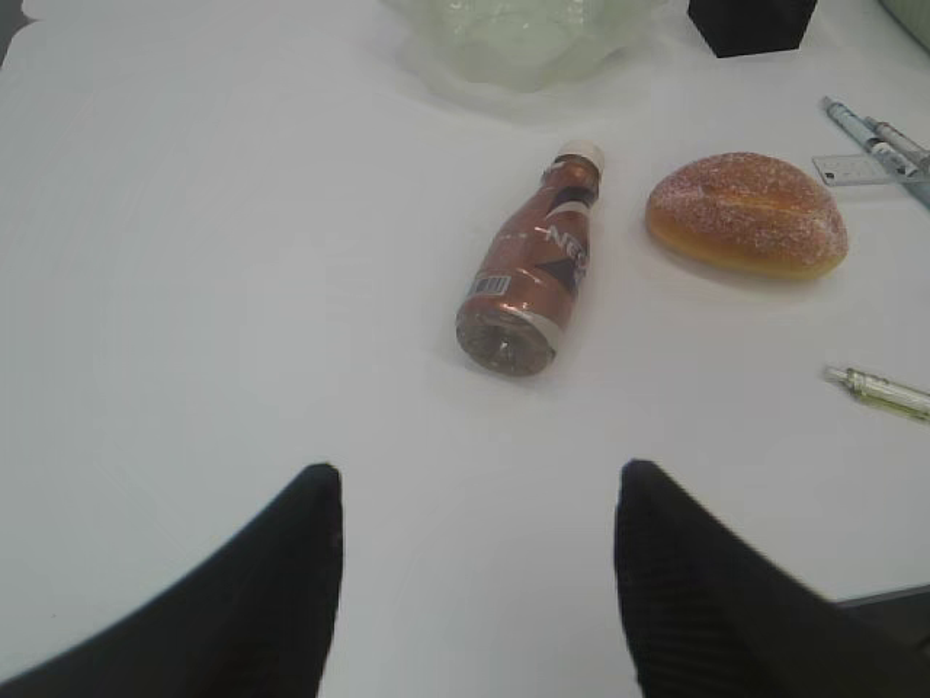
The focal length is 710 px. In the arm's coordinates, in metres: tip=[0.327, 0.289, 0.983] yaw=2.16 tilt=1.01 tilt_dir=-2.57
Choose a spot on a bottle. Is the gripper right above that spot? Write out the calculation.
Bottle: pixel (534, 262)
Going straight down, the gripper lands: below the picture
Gap right in the picture ≈ 0.036 m
Gap up in the picture ≈ 0.208 m
Picture right, in the arm's axes = (cos(yaw), sin(yaw)) = (cos(2.16), sin(2.16)) = (-0.556, 0.831)
Picture up, in the arm's axes = (-sin(yaw), cos(yaw)) = (-0.831, -0.556)
Move = gap right × picture right + gap up × picture up = 0.036 × (-0.556, 0.831) + 0.208 × (-0.831, -0.556) = (-0.193, -0.086) m
Goal = tip + move = (0.327, 0.289) + (-0.193, -0.086) = (0.134, 0.203) m
Length of the move = √((-0.193)² + (-0.086)²) = 0.211 m
Lined up (within 0.02 m)? 0.211 ≥ 0.02, so no
